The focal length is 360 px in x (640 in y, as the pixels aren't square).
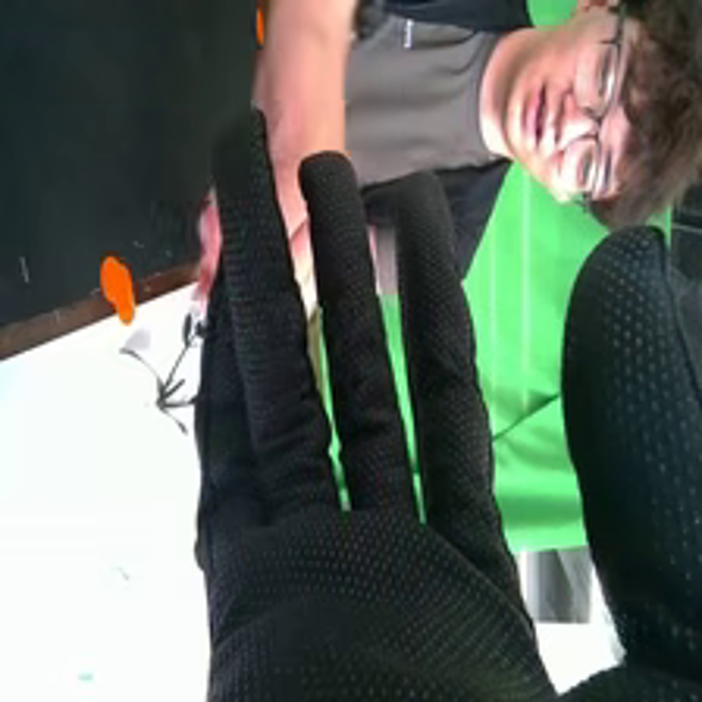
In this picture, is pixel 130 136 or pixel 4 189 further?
pixel 130 136

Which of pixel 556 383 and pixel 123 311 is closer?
pixel 123 311

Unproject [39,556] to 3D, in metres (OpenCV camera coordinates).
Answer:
(-0.134, 0.050, 0.149)

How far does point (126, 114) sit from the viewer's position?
190 millimetres

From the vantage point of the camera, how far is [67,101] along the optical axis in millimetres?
158

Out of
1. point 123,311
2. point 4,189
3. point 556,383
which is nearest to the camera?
point 4,189

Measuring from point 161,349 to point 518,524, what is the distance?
1.933m

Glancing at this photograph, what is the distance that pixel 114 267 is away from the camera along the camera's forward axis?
0.181m

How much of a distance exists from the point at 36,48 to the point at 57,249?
46mm

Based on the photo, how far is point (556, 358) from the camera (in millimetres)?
1603

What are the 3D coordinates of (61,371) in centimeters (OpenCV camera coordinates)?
(-13.0, 0.6, 15.5)

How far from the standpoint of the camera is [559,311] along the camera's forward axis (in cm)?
157.2

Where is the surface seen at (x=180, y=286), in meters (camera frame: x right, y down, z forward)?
(-0.113, -0.023, 0.229)

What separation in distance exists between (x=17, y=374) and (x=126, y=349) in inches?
1.97

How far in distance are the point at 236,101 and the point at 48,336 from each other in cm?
18.9

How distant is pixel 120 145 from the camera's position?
186mm

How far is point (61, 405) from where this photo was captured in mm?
155

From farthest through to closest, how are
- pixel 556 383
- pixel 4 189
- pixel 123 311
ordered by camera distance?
pixel 556 383 > pixel 123 311 > pixel 4 189

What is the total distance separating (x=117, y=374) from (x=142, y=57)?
0.336 feet

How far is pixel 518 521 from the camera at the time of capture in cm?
181.0

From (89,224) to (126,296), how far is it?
0.089 ft

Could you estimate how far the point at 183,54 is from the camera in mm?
235
